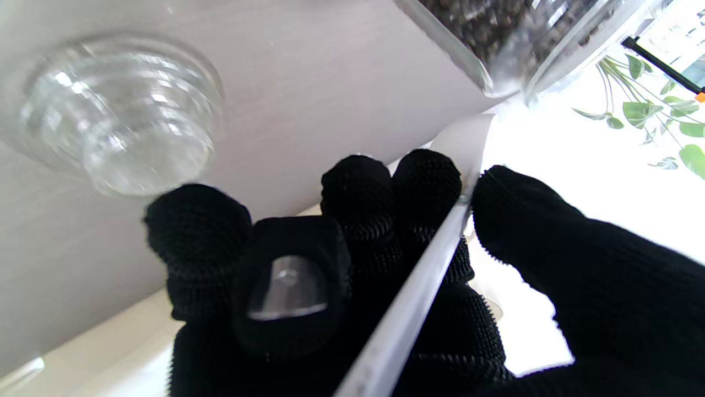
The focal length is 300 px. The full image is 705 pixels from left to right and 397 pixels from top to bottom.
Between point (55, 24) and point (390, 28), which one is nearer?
point (55, 24)

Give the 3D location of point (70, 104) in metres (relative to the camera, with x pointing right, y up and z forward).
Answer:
(-0.148, 0.047, 0.152)

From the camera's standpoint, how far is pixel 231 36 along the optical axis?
0.185m

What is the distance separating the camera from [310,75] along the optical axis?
25.1 cm

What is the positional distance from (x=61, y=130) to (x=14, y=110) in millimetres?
19

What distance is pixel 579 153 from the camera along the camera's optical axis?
1.886 ft

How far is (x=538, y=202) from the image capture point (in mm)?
71

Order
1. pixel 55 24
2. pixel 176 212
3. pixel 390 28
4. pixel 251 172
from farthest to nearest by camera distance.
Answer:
pixel 251 172 → pixel 390 28 → pixel 55 24 → pixel 176 212

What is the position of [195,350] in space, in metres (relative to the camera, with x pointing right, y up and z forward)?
(-0.036, -0.034, 0.066)

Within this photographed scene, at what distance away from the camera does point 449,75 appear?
1.326 ft

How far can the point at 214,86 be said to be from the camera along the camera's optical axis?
0.202 meters

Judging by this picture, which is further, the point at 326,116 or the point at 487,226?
the point at 326,116

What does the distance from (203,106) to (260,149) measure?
91 millimetres

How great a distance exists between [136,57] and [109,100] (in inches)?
1.05

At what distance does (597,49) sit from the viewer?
181mm

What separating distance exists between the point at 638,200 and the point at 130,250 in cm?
75.3

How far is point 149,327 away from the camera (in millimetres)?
367

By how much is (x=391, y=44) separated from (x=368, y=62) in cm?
2.8

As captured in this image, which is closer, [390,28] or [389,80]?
[390,28]

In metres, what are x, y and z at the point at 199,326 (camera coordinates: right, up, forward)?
(-0.037, -0.030, 0.069)

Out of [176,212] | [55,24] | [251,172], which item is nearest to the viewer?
[176,212]

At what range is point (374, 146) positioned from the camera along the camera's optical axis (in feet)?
1.433
